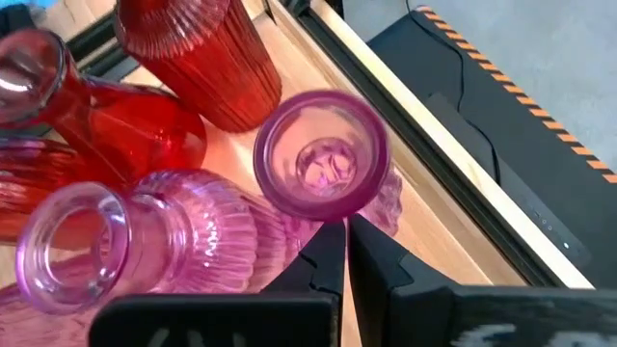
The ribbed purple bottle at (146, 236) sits 7.7cm from the camera.
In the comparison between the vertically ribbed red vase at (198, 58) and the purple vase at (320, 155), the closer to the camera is the purple vase.
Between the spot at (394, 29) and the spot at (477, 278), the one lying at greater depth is the spot at (394, 29).
